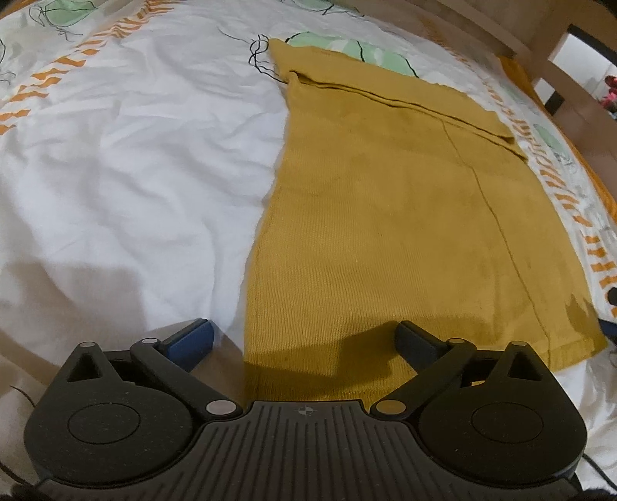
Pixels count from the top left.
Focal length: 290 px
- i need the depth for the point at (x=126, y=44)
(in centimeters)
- roughly 23.9 cm
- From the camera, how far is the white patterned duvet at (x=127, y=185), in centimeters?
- roughly 13.9 cm
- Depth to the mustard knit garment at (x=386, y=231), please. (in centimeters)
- roughly 16.4 cm
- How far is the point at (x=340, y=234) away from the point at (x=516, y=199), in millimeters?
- roughly 230 mm
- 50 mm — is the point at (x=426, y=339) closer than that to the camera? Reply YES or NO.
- NO
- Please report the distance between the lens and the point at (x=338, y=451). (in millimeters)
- roughly 48 mm
